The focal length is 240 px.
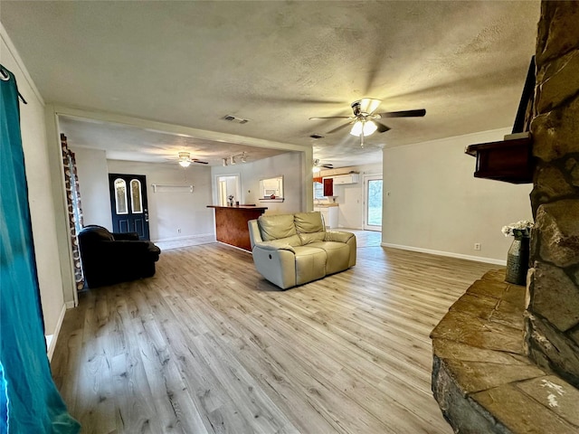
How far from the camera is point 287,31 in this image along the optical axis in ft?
5.28

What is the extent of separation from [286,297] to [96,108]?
325cm

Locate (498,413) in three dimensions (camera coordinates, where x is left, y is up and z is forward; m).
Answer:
(-0.75, -0.70, 0.86)

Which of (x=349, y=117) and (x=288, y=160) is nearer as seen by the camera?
(x=349, y=117)

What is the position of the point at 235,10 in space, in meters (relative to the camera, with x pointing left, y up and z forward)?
(0.31, 1.21, 1.42)

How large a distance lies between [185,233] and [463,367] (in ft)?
25.9

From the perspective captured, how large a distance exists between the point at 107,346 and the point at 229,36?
8.90ft

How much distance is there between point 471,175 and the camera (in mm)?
4461

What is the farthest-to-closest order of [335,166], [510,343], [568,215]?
[335,166] > [510,343] > [568,215]

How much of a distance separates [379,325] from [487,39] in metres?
2.48

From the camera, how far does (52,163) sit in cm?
284

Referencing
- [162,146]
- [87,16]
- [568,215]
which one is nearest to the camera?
[568,215]

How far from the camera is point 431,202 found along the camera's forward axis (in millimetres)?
5012

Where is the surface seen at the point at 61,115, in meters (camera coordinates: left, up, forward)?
(2.66, 1.19, 2.84)

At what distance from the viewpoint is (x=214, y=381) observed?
172 centimetres

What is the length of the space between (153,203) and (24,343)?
678cm

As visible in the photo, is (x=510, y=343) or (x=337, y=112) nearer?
(x=510, y=343)

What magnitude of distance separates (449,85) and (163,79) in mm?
2759

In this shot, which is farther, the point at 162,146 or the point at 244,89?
the point at 162,146

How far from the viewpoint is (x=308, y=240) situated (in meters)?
4.23

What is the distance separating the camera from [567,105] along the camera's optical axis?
93 centimetres

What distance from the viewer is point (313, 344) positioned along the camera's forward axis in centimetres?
212

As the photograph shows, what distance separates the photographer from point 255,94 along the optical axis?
2.58 m
